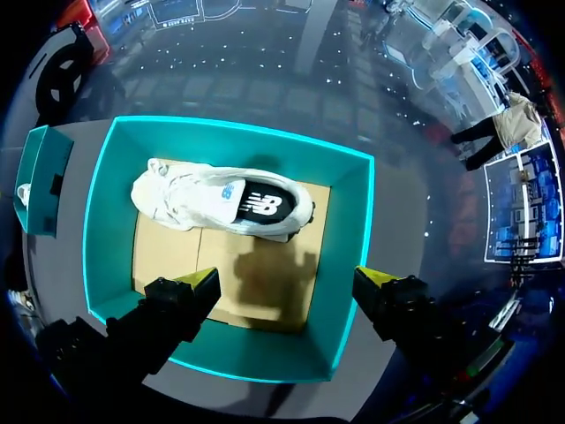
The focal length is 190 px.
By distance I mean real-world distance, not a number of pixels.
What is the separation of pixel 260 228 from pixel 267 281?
12.9 centimetres

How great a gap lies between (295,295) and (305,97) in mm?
401

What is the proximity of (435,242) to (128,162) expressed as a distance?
0.691 m

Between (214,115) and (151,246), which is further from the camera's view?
(214,115)

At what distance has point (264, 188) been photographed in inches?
10.61

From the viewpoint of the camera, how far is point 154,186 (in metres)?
0.221

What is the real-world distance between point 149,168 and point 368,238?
30.5cm

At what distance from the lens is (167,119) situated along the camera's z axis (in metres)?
0.178

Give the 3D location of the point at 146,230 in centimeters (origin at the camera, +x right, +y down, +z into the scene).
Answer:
(-26.0, 5.1, 27.3)

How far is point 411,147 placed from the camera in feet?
1.301

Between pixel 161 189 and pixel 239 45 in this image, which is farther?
pixel 239 45

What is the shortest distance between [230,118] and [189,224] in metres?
0.230

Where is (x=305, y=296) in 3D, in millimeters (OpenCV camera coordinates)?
(33, 164, 301)

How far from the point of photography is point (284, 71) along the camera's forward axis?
1.214 feet

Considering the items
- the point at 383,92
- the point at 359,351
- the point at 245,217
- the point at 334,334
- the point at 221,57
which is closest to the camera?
the point at 334,334

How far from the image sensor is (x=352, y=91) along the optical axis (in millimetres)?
391

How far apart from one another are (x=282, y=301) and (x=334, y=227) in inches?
6.17

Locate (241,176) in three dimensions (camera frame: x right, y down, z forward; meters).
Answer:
(-0.057, -0.034, 0.230)

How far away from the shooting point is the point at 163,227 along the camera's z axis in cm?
28.1

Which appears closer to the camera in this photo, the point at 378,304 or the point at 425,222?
the point at 378,304

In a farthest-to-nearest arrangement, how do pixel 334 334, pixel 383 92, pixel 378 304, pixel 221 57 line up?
1. pixel 383 92
2. pixel 221 57
3. pixel 334 334
4. pixel 378 304

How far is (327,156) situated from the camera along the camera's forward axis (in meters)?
0.221

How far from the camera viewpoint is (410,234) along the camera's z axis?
359 millimetres
